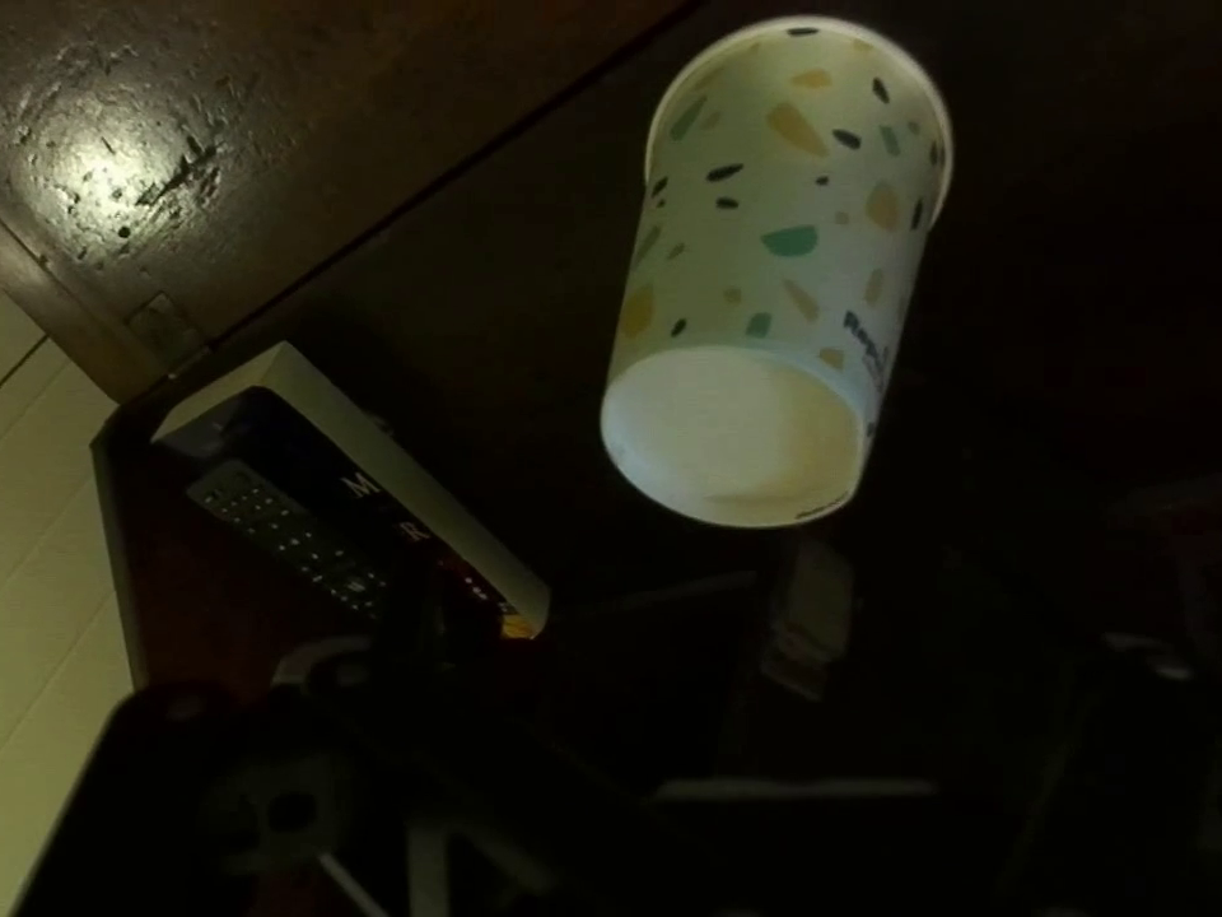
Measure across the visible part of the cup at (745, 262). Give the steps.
Real size ≈ 6.6 cm
Opposite edges: (640, 231), (906, 310)
Size in the image = √((906 - 640)² + (310 - 231)²) = 277 px
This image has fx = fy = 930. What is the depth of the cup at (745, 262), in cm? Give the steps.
Depth = focal length · real size / size in the image = 930 · 6.6 / 277 = 22.2 cm
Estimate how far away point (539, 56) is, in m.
0.280
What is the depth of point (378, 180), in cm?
33.6
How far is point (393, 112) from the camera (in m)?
0.312
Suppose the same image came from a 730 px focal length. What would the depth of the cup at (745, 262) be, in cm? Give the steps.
Depth = focal length · real size / size in the image = 730 · 6.6 / 277 = 17.4 cm
